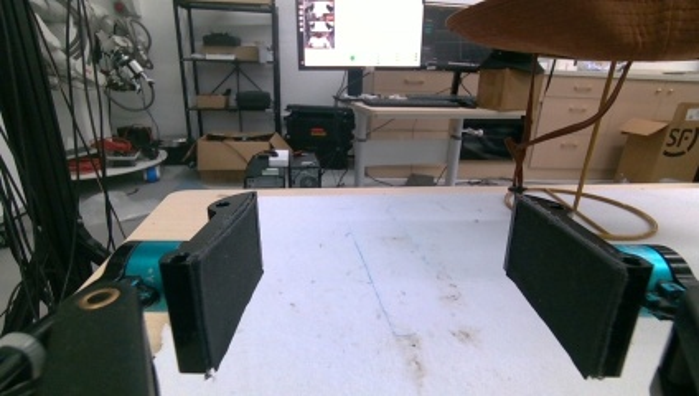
Question: please estimate depth for the spot at x=126, y=17
A: 2.49 metres B: 7.57 metres C: 4.34 metres
Answer: A

Question: From where the camera stands, is the spot at x=414, y=334 or the spot at x=99, y=66 closer?
A: the spot at x=414, y=334 B: the spot at x=99, y=66
Answer: A

Question: Between the spot at x=32, y=259 and the spot at x=233, y=124, what's closest to the camera?
A: the spot at x=32, y=259 B: the spot at x=233, y=124
Answer: A

